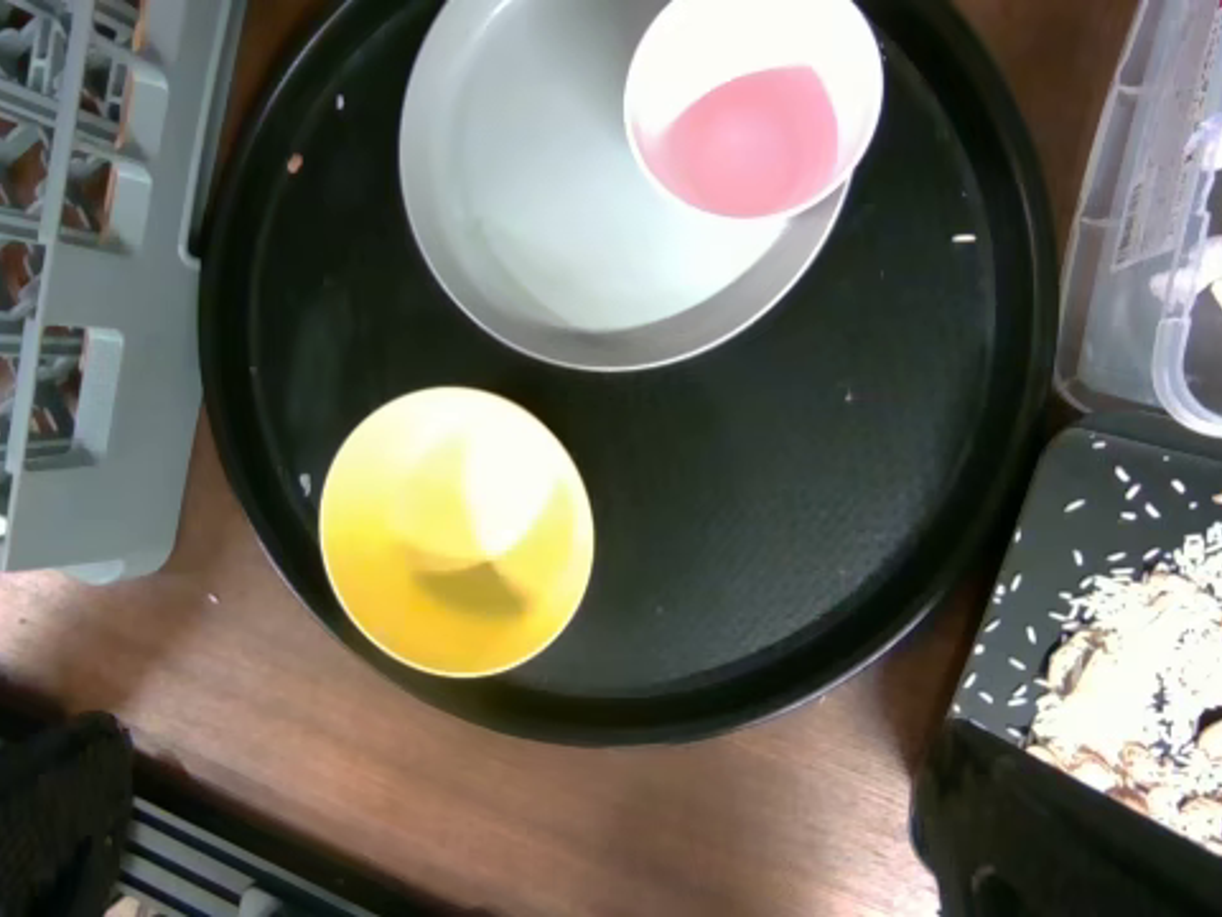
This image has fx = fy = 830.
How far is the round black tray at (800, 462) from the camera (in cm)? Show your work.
Actual size ≈ 36.3 cm
Edge pixels: (204, 371), (1047, 371)
Size in the image = 1047 - 204 = 843 px
Distance = focal length * actual size / size in the image = 830 * 36.3 / 843 = 35.7 cm
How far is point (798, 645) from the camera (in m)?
0.353
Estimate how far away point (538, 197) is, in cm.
36.7
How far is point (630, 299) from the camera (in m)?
0.359
